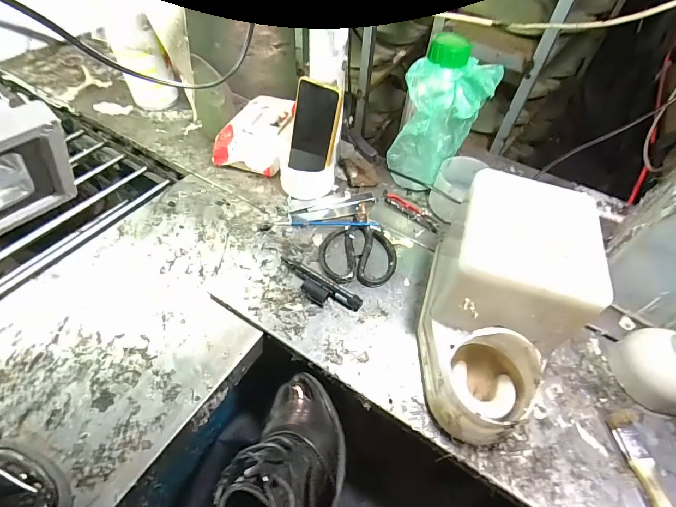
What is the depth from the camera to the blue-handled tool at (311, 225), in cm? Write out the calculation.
Edges: (257, 227), (377, 223)
True span across the view ~ 18.2 cm
Apparent span = sqrt((377 - 257)**2 + (227 - 223)**2) = 120 px
Focal length ~ 360 px
Distance = focal length * true span / apparent span = 360 * 18.2 / 120 = 54.6 cm
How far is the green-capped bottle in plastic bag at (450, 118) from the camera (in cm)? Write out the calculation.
Edges: (470, 43), (388, 169)
True span across the view ~ 22.5 cm
Apparent span = sqrt((470 - 388)**2 + (169 - 43)**2) = 150 px
Distance = focal length * true span / apparent span = 360 * 22.5 / 150 = 54.0 cm
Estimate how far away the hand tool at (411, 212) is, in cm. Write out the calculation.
Edges: (383, 194), (439, 227)
True span across the view ~ 10.3 cm
Apparent span = sqrt((439 - 383)**2 + (227 - 194)**2) = 65 px
Distance = focal length * true span / apparent span = 360 * 10.3 / 65 = 57.0 cm
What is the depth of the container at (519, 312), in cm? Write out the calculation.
Edges: (582, 192), (450, 436)
True span across the view ~ 29.8 cm
Apparent span = sqrt((582 - 450)**2 + (436 - 192)**2) = 277 px
Distance = focal length * true span / apparent span = 360 * 29.8 / 277 = 38.7 cm
